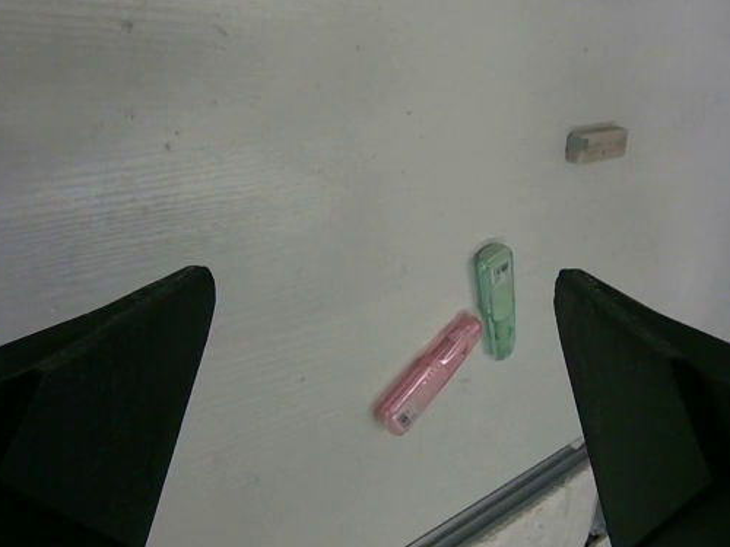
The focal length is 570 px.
Q1. Suppose you drive the end effector forward by 4 cm. Would you still come up short of the pink case at (422,379)? True or false?
A1. True

Q2. need to line the fingers up with the green case at (494,263), which way, left or right?
A2. Right

Q3. What direction, left or right, puts the gripper in line with the pink case at (422,379)?
A3. Right

Q4. How far does the TCP still need to travel forward to reach the level of the green case at (494,263)? Round it.
A4. 11 cm

